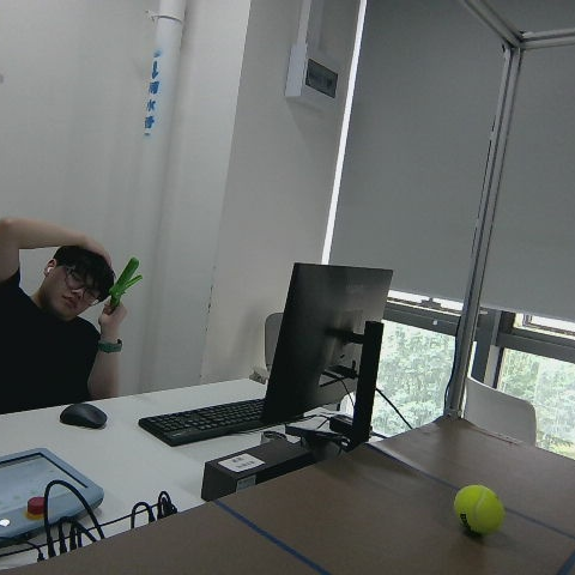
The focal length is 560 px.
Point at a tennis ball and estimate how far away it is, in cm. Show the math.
Position in the image: (479, 509)
Edges: (460, 521), (496, 497)
Span in the image = √((496 - 460)² + (521 - 497)²) = 43 px
True span ≈ 6.2 cm
Distance from the camera = focal length · true span / span in the image = 560 · 6.2 / 43 = 80.7 cm
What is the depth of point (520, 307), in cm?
248.8
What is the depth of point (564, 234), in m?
2.38
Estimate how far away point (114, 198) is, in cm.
272.8
